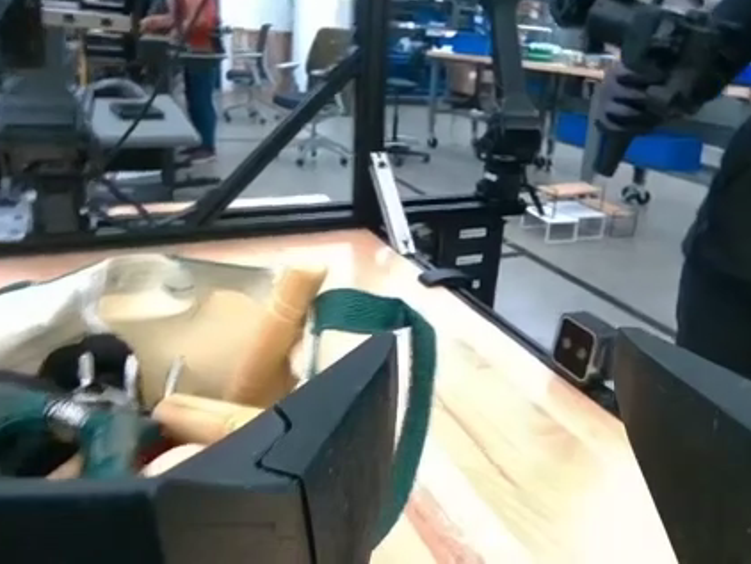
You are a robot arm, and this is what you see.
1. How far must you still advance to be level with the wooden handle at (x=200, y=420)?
about 0.066m
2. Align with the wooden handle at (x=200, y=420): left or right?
left
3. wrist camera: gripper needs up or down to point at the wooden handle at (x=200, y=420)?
down
